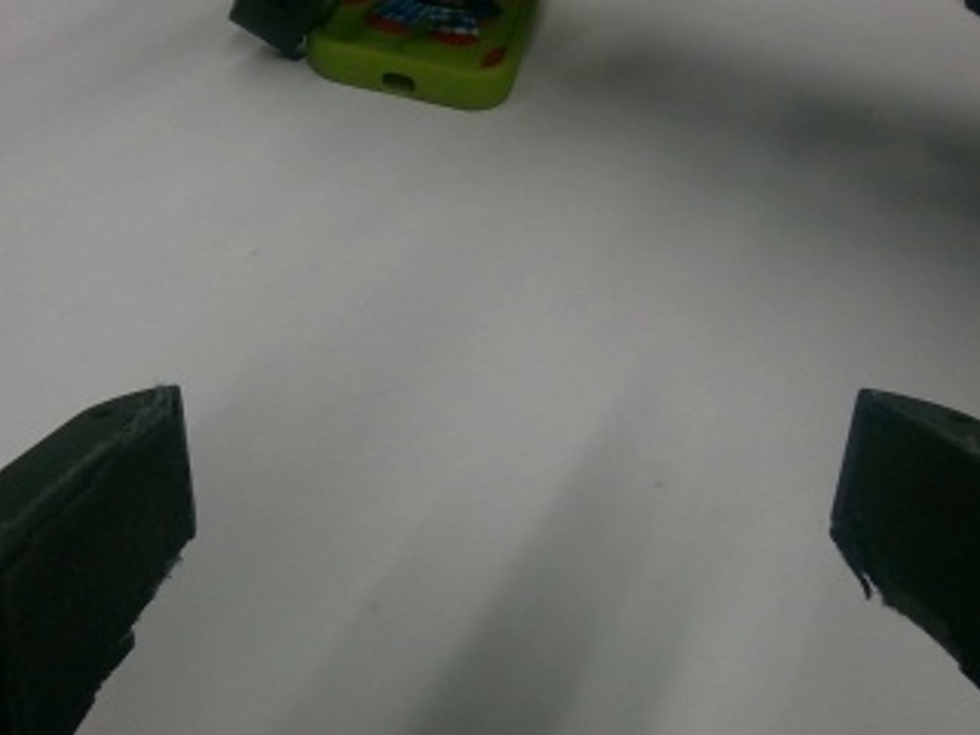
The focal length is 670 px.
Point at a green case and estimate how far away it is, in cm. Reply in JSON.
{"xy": [424, 44], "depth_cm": 23.3}
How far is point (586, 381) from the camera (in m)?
0.177
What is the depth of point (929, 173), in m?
0.237
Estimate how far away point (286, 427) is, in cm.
16.2
